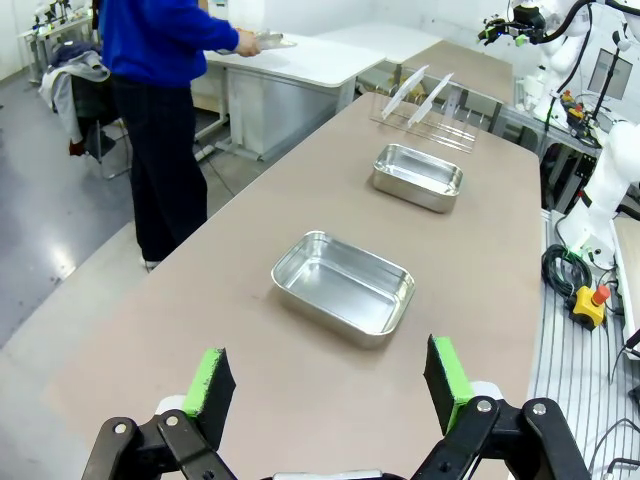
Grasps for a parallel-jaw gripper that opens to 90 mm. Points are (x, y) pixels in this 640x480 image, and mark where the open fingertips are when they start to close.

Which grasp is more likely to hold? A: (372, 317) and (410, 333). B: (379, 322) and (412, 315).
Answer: A

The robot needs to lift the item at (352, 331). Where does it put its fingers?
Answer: [[381, 300], [422, 312]]

